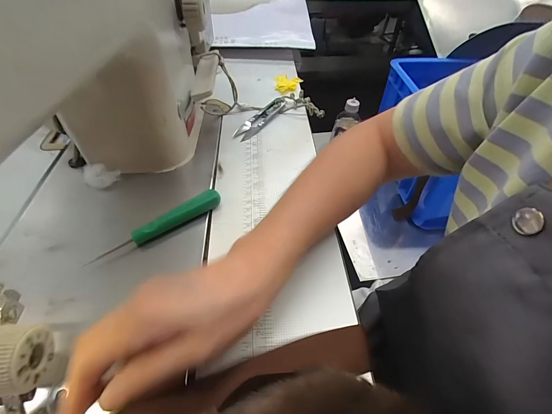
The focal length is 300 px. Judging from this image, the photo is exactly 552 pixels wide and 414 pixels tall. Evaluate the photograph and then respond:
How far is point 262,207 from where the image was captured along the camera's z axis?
301 millimetres

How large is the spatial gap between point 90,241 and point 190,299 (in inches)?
5.88

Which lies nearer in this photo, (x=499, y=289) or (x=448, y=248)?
(x=499, y=289)

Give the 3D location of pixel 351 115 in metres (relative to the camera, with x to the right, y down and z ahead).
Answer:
(0.179, -0.219, 0.707)

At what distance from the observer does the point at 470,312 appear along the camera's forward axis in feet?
0.59

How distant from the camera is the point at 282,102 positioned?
1.401 ft

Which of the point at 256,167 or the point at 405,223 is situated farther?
the point at 405,223

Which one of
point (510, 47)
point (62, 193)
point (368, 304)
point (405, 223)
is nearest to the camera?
point (510, 47)

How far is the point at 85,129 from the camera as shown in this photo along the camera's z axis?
283 mm

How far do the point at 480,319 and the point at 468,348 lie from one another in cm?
1.9

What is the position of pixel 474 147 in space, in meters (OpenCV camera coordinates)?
(0.143, -0.043, 0.214)

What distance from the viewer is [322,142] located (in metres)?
0.83

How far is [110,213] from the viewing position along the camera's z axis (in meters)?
0.28

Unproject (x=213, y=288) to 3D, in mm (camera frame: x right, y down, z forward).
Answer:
(-37, 47, 172)

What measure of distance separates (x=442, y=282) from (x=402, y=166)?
133mm

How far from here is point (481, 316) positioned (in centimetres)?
17.4

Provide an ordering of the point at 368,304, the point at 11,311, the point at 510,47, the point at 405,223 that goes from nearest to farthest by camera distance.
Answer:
the point at 11,311
the point at 510,47
the point at 368,304
the point at 405,223

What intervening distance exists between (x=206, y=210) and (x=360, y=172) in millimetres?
149

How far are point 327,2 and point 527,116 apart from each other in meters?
0.75

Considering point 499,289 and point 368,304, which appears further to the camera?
point 368,304

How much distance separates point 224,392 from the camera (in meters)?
0.16

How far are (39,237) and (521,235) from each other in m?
0.36

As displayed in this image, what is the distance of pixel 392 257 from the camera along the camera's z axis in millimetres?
565
